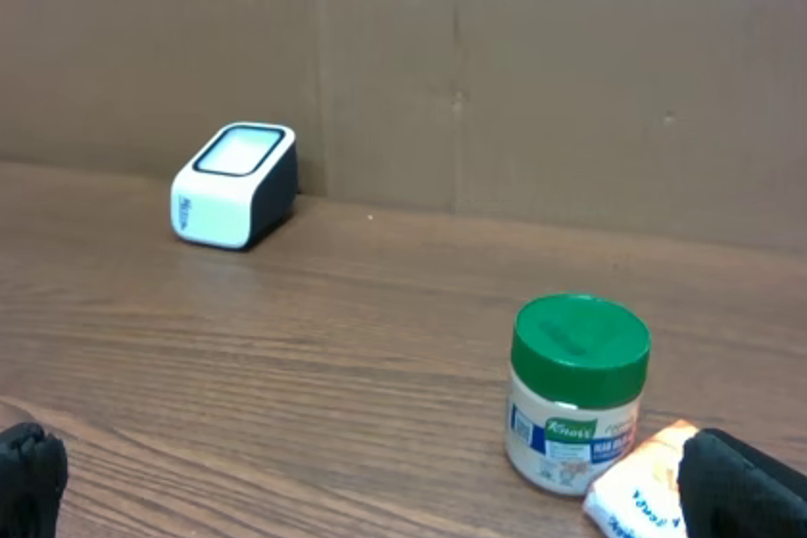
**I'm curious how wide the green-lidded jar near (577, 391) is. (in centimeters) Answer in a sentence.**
The green-lidded jar near (577, 391) measures 5.9 centimeters across.

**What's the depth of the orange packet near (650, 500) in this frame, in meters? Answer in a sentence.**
From where the picture was taken, the orange packet near (650, 500) is about 0.281 meters away.

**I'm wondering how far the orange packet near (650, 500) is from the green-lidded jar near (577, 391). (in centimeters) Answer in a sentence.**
The 3D distance between the green-lidded jar near (577, 391) and the orange packet near (650, 500) comes to 5.8 centimeters.

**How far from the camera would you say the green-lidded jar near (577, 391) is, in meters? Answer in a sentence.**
Relative to the camera, the green-lidded jar near (577, 391) sits at a depth of 0.288 meters.

